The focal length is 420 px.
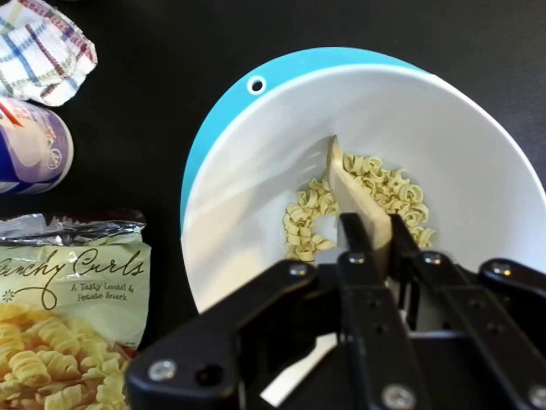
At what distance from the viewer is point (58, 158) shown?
1.630 feet

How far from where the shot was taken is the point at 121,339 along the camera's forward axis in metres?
0.482

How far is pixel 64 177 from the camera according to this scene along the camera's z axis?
20.74 inches

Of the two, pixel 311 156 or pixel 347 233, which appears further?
pixel 311 156

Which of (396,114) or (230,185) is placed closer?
(230,185)

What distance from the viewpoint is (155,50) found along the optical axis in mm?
508

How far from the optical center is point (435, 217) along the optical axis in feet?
1.397

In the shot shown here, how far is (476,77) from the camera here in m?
0.457

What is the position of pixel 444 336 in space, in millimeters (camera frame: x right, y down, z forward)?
(40, 31, 94)

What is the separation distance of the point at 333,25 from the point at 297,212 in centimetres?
22.0

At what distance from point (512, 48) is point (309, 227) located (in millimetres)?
302

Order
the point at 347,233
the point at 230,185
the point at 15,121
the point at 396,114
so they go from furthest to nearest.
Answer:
the point at 15,121, the point at 396,114, the point at 230,185, the point at 347,233

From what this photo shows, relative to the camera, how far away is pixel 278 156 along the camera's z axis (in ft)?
1.232

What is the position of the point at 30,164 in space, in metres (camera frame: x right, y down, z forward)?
(-0.255, -0.042, 0.458)

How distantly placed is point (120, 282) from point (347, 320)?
43.1cm

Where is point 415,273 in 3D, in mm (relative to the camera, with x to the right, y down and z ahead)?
(44, 21, 126)

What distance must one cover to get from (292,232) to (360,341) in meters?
0.358

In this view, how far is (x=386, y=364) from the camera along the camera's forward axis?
75mm

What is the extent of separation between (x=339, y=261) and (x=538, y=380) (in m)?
0.063

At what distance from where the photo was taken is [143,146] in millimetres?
513

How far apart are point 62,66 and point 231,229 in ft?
1.065

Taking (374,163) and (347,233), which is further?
(374,163)

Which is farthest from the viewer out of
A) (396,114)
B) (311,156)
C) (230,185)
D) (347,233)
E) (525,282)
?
(311,156)
